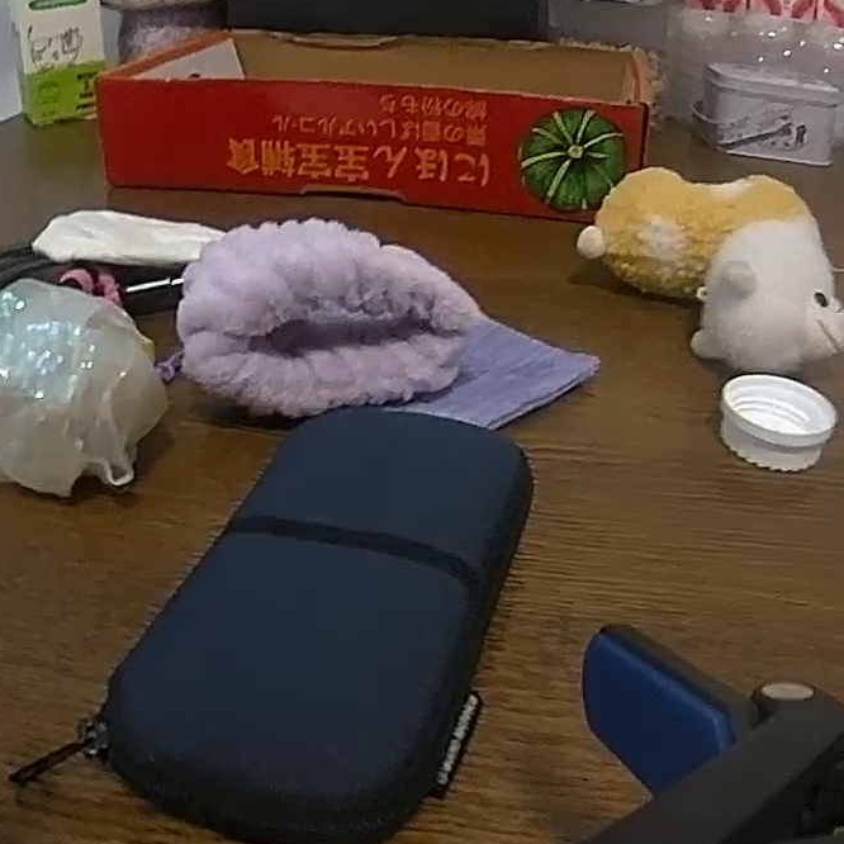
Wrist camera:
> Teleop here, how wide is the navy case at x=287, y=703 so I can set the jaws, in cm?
~7.0 centimeters
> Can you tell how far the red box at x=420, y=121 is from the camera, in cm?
~50.5 centimeters
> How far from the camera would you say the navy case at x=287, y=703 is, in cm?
~18.5 centimeters
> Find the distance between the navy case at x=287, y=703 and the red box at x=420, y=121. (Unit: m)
~0.395 meters
